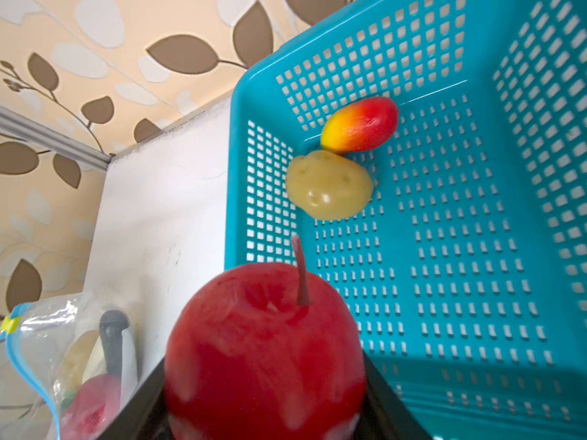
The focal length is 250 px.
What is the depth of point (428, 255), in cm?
22.7
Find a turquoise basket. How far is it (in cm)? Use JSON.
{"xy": [466, 266], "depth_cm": 21.1}
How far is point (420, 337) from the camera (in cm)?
21.5
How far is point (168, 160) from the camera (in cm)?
50.8
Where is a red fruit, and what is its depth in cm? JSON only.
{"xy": [265, 369], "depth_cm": 5.8}
